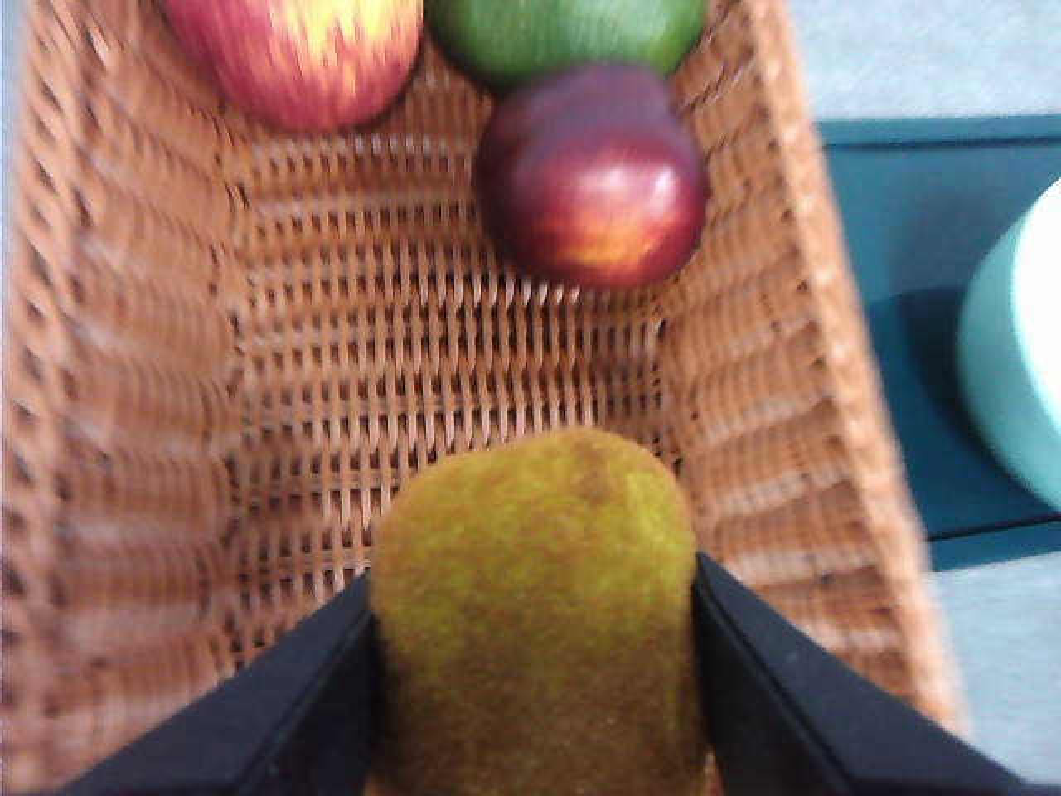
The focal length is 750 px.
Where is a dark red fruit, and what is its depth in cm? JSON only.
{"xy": [595, 176], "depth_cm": 19.0}
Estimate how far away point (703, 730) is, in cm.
9.8
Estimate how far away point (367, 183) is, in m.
0.24
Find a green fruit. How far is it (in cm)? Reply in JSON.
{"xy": [564, 29], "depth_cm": 21.3}
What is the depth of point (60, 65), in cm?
18.3
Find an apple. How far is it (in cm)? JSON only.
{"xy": [299, 60], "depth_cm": 19.6}
